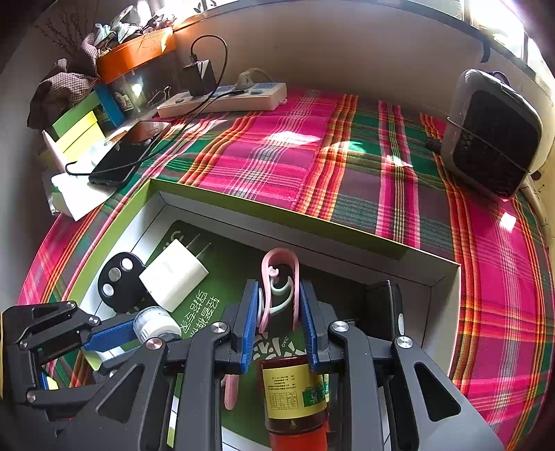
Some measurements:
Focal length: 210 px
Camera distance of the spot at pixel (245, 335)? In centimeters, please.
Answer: 7.5 cm.
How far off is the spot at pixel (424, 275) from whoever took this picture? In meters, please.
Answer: 0.105 m.
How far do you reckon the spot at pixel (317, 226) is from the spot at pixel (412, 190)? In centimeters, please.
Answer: 12.1 cm.
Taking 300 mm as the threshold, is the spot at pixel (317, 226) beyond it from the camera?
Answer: No.
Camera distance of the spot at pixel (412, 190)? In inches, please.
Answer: 6.6 in.
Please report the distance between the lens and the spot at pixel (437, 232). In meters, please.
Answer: 0.141 m.
